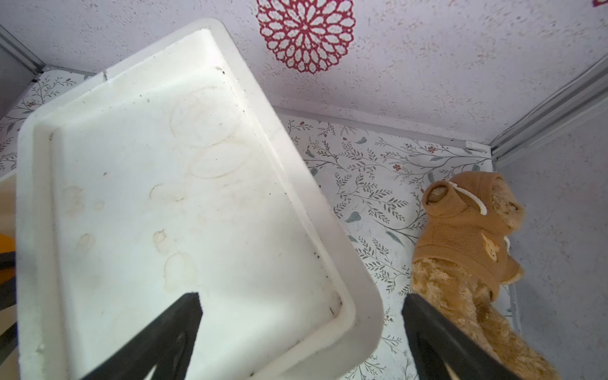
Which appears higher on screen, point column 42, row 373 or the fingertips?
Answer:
The fingertips
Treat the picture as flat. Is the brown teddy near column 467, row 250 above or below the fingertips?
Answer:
Above
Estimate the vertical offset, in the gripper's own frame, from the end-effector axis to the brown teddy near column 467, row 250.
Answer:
Down: 11.9 centimetres
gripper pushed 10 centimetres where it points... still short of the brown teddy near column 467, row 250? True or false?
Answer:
True
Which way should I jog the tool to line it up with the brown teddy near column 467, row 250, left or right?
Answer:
right
